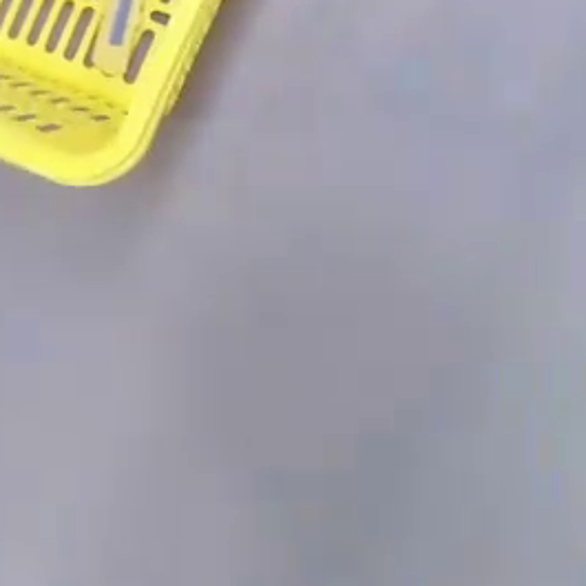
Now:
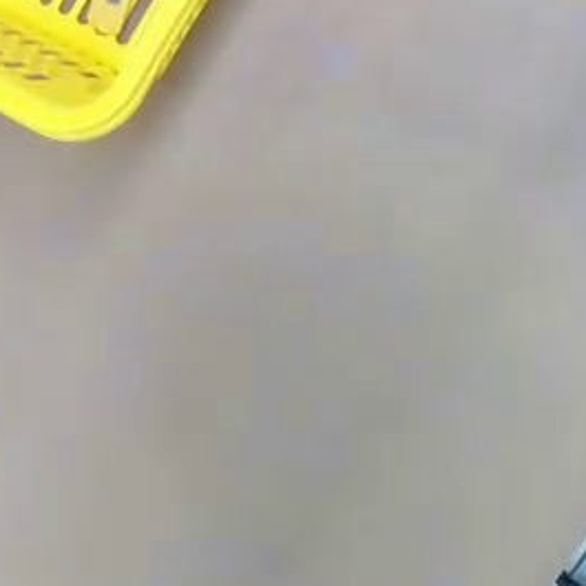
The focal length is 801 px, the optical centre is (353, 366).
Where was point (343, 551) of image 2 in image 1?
[395, 554]
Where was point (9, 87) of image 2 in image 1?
[23, 140]
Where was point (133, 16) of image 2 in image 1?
[137, 55]
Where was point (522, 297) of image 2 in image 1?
[545, 288]
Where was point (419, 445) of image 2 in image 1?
[458, 444]
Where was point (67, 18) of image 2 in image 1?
[73, 64]
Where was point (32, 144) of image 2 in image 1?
[51, 189]
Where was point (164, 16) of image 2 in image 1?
[166, 52]
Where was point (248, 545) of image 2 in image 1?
[301, 556]
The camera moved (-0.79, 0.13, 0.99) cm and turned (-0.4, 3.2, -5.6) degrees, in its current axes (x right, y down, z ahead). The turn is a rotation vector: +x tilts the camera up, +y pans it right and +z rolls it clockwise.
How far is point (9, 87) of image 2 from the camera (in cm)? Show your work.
Same point in image 1: (23, 140)
Lens distortion: too large to triangulate
Depth by eye ≈ 25.9 cm
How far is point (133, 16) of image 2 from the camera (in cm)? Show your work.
Same point in image 1: (137, 55)
Lens distortion: too large to triangulate
Depth by eye ≈ 42.6 cm
